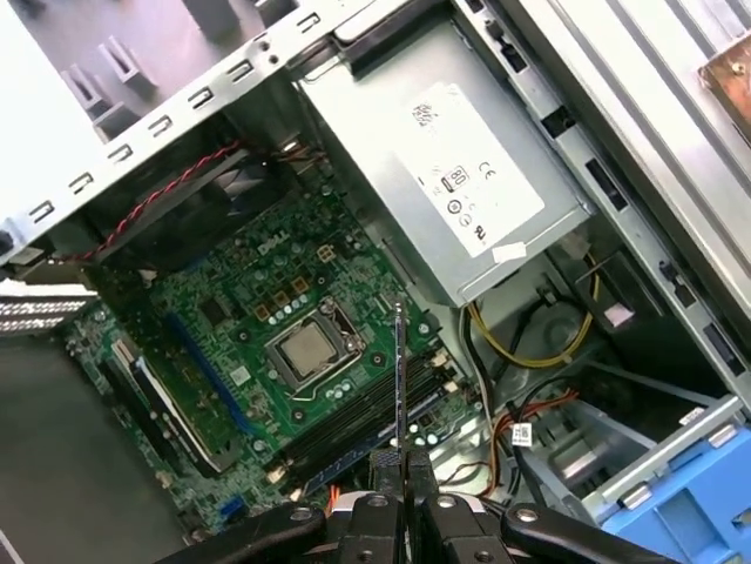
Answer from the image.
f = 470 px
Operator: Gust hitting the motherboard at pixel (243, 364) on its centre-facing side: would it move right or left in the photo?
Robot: left
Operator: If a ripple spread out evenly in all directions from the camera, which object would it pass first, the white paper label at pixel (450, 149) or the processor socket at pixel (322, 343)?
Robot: the white paper label
